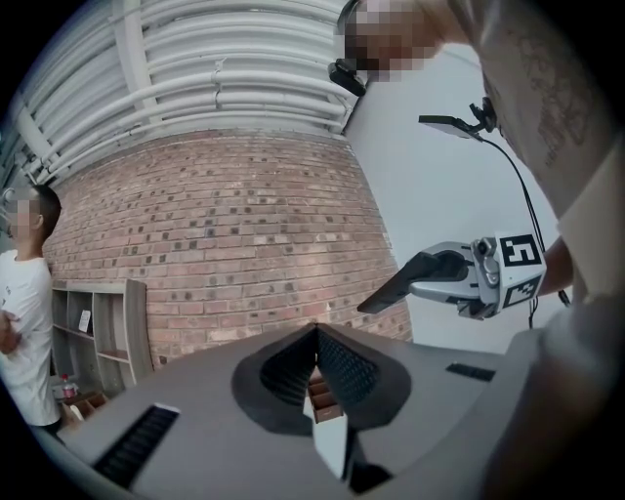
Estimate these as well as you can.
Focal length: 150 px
Please report the distance between the lens and the point at column 376, row 158. Use millimeters. Number only.
=> 969
Please report the distance between the lens and the point at column 210, row 164. Use millimeters. Number only.
=> 756
Please report the distance between the lens and the point at column 340, row 321. Use millimeters. Number only.
=> 672
Please report the distance between the lens and the point at column 177, row 280. Use millimeters. Number only.
=> 523
